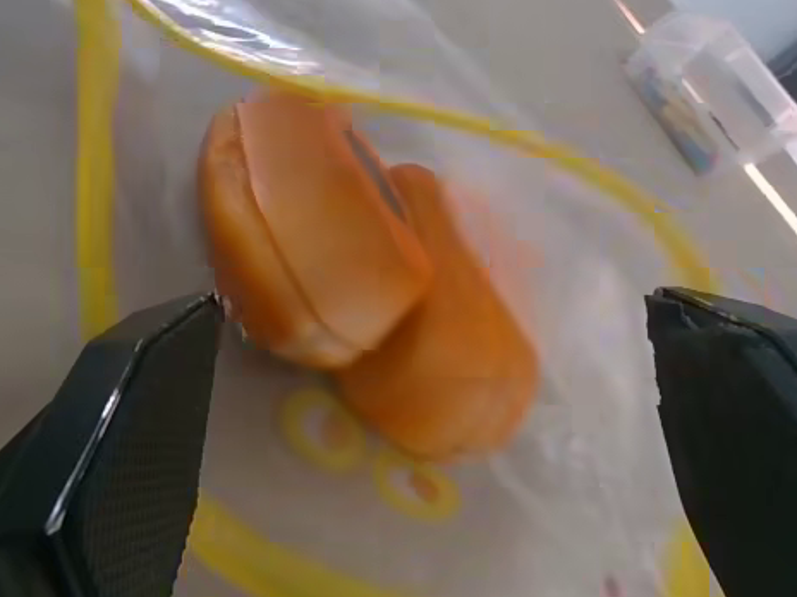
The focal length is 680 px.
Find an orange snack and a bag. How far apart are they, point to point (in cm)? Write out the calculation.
Orange snack: at (320, 265), depth ≈ 14.3 cm
Bag: at (285, 455), depth ≈ 14.8 cm
Gap across the image ≈ 4.3 cm
Depth gap = 14.8 − 14.3 = 0.5 cm
Total distance = √(gap across the image² + depth gap²) = √(4.3² + 0.5²) = 4.3 cm
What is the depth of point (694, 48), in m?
0.451
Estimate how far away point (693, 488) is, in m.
0.085
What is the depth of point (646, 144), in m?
0.396
